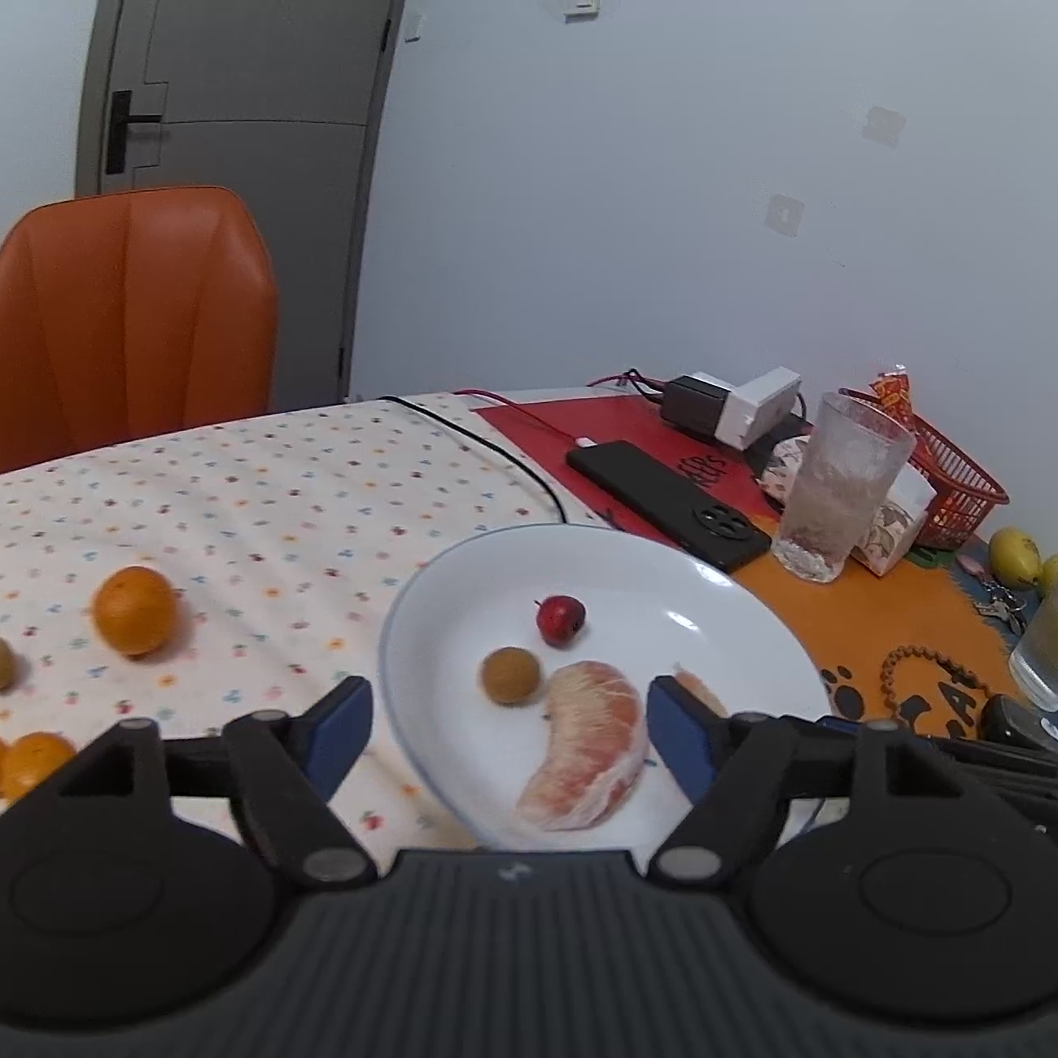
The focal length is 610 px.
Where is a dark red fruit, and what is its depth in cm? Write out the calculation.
Location: (562, 615)
Edge pixels: (561, 595), (561, 646)
Apparent size = 646 - 595 = 51 px
Physical size ≈ 2.6 cm
Depth = focal length × physical size / apparent size = 610 × 2.6 / 51 = 31.1 cm
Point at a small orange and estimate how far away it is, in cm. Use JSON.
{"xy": [133, 608], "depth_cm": 23.7}
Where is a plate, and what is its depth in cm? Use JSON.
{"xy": [662, 611], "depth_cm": 32.8}
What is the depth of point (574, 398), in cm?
62.3
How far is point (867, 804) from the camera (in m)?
0.065
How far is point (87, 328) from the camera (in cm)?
68.7
